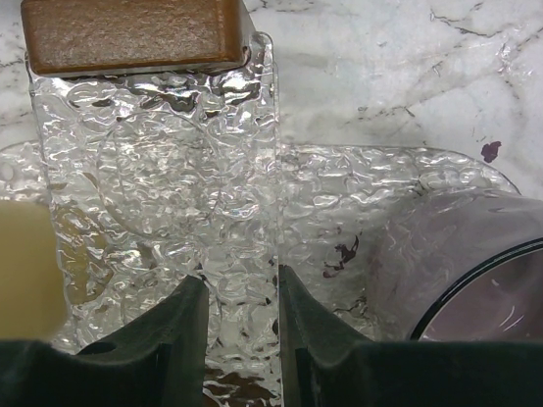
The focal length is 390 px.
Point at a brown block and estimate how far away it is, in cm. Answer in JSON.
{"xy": [132, 27], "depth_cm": 9.5}
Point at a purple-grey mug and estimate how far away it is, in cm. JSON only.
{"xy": [495, 282], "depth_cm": 18.0}
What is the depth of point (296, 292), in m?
0.112
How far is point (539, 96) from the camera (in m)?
0.163
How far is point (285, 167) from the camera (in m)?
0.181
